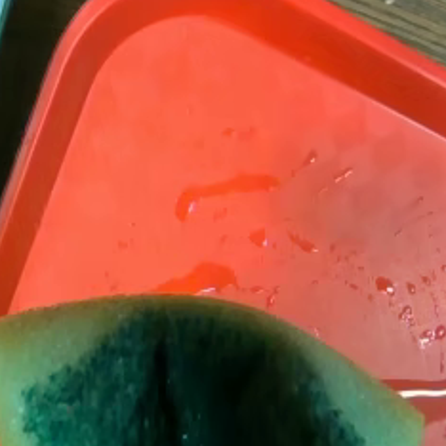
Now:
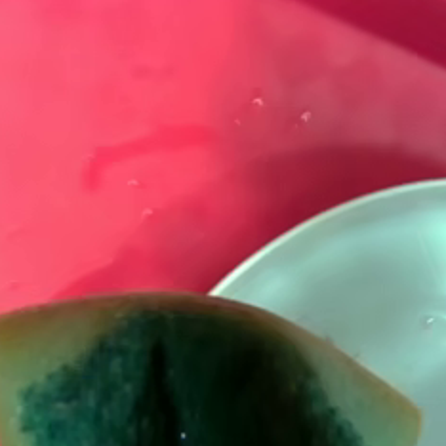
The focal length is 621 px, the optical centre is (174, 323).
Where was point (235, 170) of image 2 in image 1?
[291, 210]
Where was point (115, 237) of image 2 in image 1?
[195, 256]
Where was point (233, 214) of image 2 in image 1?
[287, 244]
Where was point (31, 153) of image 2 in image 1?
[140, 188]
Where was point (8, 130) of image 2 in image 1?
[125, 170]
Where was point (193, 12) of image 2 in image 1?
[271, 91]
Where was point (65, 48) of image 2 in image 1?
[174, 112]
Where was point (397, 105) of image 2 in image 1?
[419, 168]
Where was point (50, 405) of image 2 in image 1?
on the gripper
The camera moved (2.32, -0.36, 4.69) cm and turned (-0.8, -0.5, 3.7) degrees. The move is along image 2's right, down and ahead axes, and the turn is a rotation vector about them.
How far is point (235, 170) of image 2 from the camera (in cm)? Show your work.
Same point in image 1: (291, 210)
Lens distortion: small
Without the rotation = (291, 210) rotated by (0.8, 0.5, -3.7) degrees = (289, 193)
Shift in x = 289 - 235 = 54 px
Pixels from centre = 289 - 174 = 115 px
Depth = (focal length · move right - pixels from centre · move ahead) / shift = (621 · 2.32 - 115 · 4.69) / 54 = (1440.72 - 539.35) / 54 = 901.37 / 54 = 16.7 cm
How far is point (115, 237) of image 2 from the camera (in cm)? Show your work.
Same point in image 1: (195, 256)
Lens distortion: small
Without the rotation = (195, 256) rotated by (0.8, 0.5, -3.7) degrees = (196, 246)
Shift in x = 196 - 115 = 81 px
Pixels from centre = 196 - 174 = 22 px
Depth = (focal length · move right - pixels from centre · move ahead) / shift = (621 · 2.32 - 22 · 4.69) / 81 = (1440.72 - 103.18) / 81 = 1337.54 / 81 = 16.5 cm
